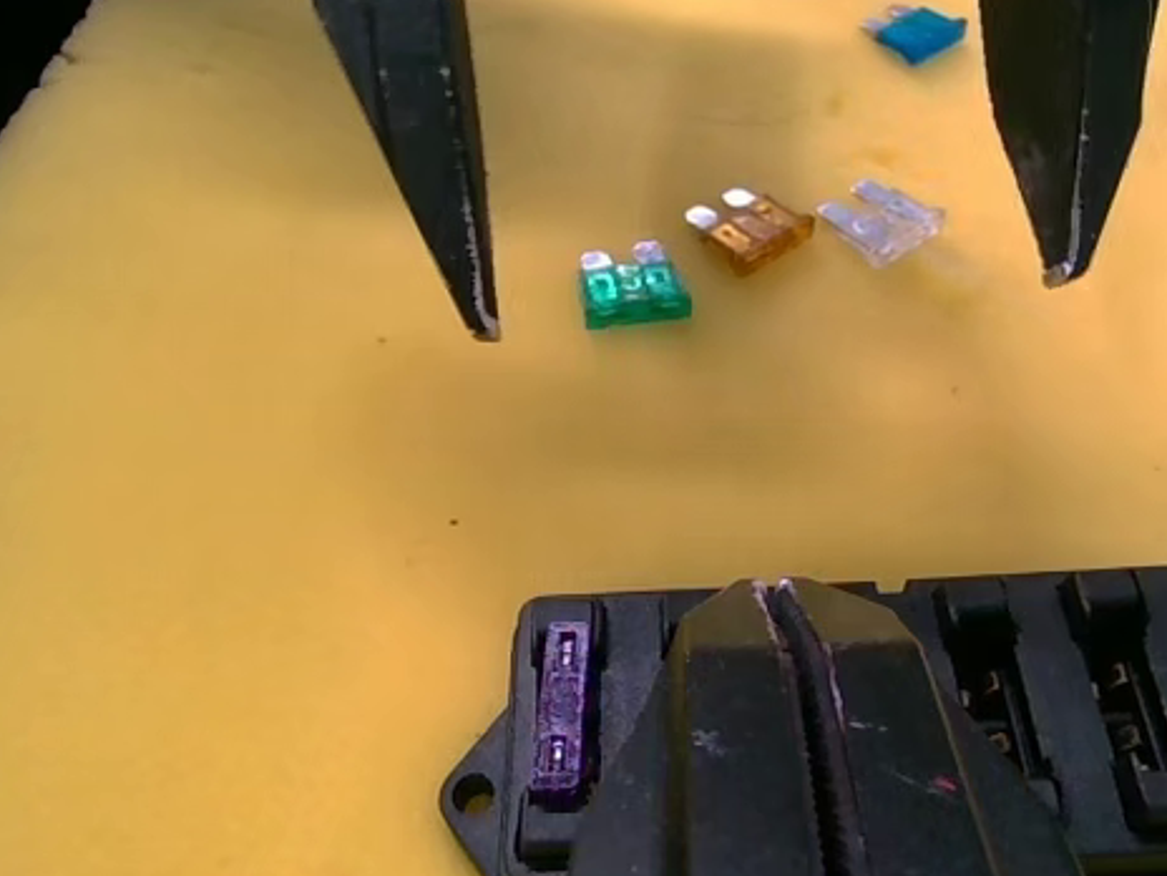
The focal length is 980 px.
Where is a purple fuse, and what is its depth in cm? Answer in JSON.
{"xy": [562, 706], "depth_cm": 10.4}
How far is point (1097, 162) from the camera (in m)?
0.115
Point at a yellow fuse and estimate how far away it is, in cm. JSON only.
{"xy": [750, 230], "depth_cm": 17.2}
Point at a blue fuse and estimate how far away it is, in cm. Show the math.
Pixel: (919, 33)
Opposite edges: (867, 21), (951, 45)
Size in the image = √((951 − 867)² + (45 − 21)²) = 87 px
True size ≈ 1.9 cm
Depth = focal length × true size / size in the image = 980 × 1.9 / 87 = 21.4 cm
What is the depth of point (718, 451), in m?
0.151
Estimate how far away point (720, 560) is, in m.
0.141
